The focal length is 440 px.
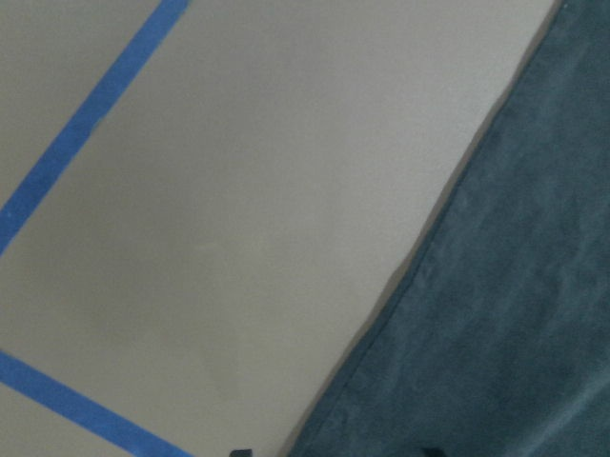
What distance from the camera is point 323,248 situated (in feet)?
0.621

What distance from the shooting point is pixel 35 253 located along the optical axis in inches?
6.63

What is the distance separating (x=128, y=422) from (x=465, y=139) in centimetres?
18.7

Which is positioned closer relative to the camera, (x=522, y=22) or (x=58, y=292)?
(x=58, y=292)

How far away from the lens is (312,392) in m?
0.184

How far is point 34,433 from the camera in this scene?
164mm

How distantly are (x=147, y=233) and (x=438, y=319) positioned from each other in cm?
12.8

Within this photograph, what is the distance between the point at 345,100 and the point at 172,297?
4.39 inches

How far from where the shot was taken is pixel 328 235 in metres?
0.190

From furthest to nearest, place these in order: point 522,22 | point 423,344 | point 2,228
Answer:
point 522,22 → point 423,344 → point 2,228

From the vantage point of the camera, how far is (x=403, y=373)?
0.189m

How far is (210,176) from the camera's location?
183mm

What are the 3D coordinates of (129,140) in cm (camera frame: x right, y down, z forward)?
(-7.1, -3.6, 17.8)

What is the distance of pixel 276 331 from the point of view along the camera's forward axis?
0.600ft

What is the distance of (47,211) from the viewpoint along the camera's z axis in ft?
0.558

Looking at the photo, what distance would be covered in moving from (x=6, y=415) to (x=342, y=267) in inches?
5.50

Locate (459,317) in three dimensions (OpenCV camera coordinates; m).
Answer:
(0.068, 0.038, 0.195)

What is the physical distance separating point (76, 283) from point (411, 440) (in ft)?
0.491

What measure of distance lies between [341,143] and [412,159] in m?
0.033

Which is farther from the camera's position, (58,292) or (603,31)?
(603,31)

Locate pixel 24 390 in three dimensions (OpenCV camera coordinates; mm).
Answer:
(-105, 60, 164)

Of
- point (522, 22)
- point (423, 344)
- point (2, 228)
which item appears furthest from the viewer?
point (522, 22)

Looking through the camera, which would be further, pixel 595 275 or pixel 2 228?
pixel 595 275
